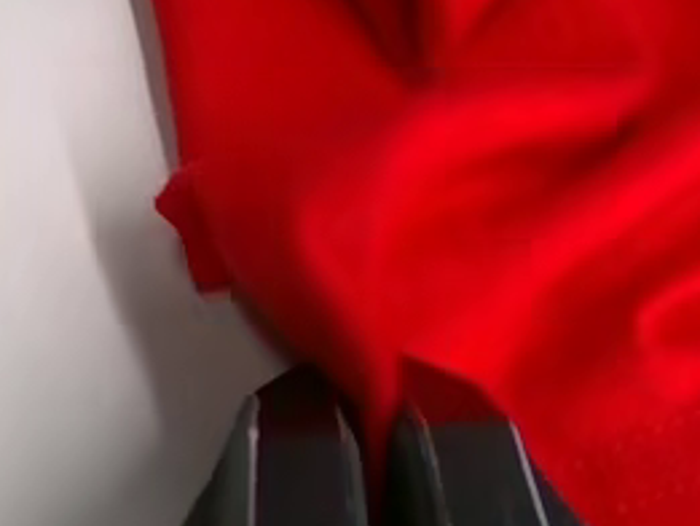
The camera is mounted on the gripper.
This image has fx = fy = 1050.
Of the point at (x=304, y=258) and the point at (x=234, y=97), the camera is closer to the point at (x=304, y=258).
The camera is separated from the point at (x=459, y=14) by 119 mm.
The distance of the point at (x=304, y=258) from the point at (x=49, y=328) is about 26 mm.
